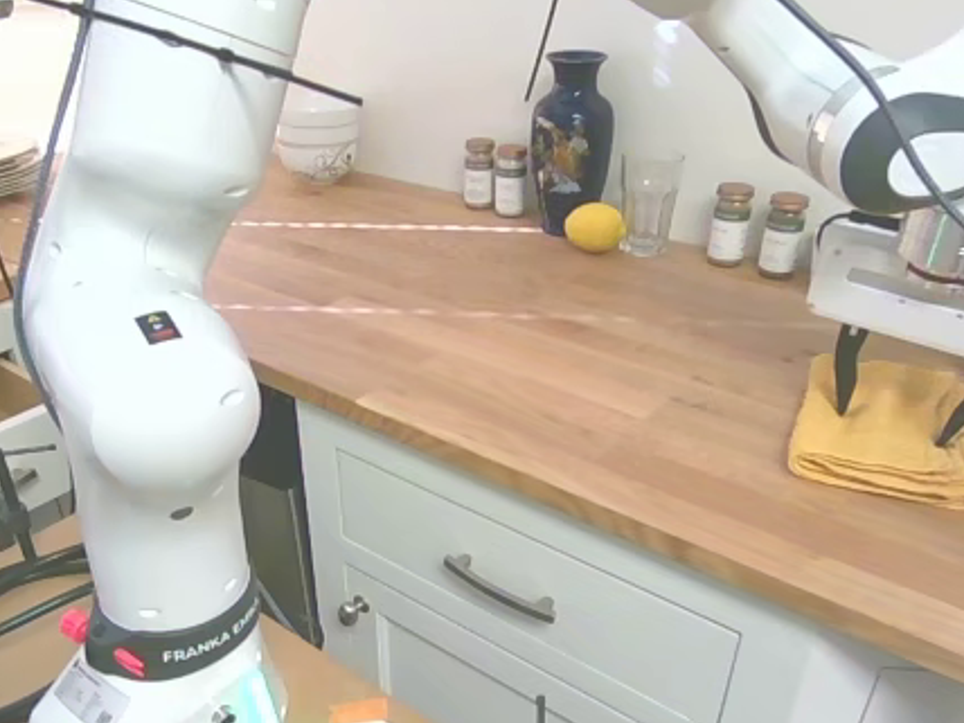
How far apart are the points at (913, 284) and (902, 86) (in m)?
0.19
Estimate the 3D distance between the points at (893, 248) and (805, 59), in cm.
17.0
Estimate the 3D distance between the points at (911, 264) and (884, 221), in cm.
4.3
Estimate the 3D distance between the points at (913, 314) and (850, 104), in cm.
20.8
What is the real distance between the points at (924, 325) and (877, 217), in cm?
9.8
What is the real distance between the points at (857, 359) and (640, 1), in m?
0.40
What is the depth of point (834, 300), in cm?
77.1
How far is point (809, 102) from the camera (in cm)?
65.2
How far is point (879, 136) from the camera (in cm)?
59.3
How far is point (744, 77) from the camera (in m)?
0.68
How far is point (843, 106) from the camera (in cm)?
61.6
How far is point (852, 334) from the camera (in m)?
0.78
